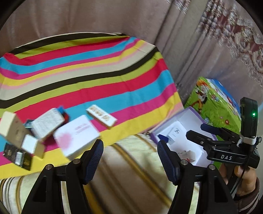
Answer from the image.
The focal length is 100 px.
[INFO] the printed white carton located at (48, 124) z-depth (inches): 5.9
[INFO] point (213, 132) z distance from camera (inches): 7.4
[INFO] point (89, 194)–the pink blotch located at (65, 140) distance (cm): 11.7
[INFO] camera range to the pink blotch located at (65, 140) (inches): 6.5
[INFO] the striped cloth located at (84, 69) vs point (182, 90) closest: striped cloth located at (84, 69)
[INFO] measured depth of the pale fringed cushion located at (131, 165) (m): 0.146
